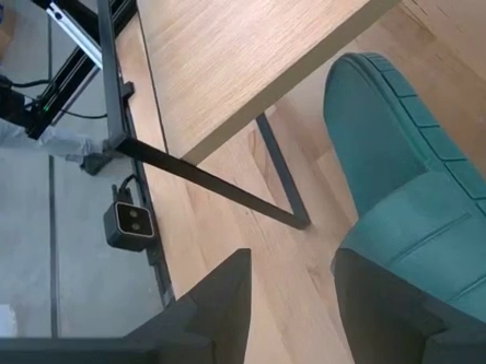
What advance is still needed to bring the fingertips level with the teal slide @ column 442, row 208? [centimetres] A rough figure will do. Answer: 4
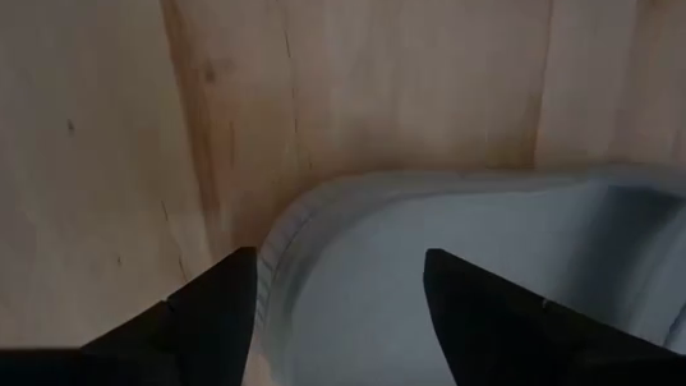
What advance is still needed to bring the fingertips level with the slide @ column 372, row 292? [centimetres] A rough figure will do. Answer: 4
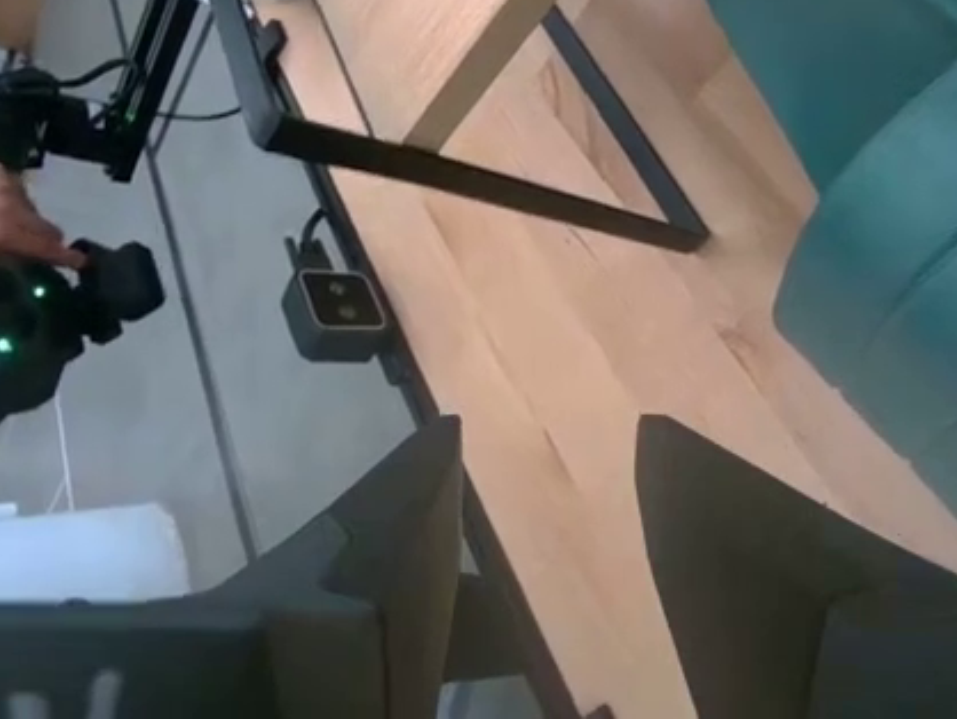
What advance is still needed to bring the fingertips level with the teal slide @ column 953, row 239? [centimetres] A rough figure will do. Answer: 3
